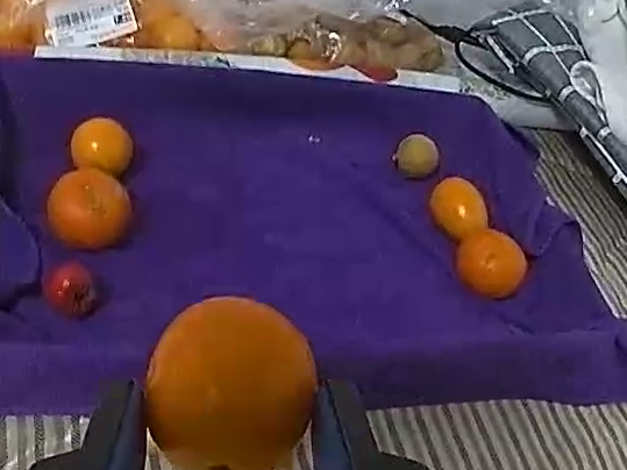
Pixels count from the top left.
If you trim the photo inward from its right edge, which gets cut off first, the small orange at (86, 209) or the round orange at (228, 393)?
The round orange
In the camera image, which one lacks the other on its left side: the round orange at (228, 393) or the small orange at (86, 209)?
The small orange
Suppose scene points in front of the lens get negative z values. Which object's z is the minimum of the two, the small orange at (86, 209) or the round orange at (228, 393)?
The small orange
Pushing it away from the image centre, which direction does the small red fruit at (66, 289) go: right or left?
Left
If the two were slid sideways, each keeping its distance from the camera, until they overlapped in the picture, which of the round orange at (228, 393) or the small red fruit at (66, 289) would be on top?
The round orange
When a scanner sweeps this picture from top to bottom, does it reach the round orange at (228, 393) later than the small orange at (86, 209)?
Yes
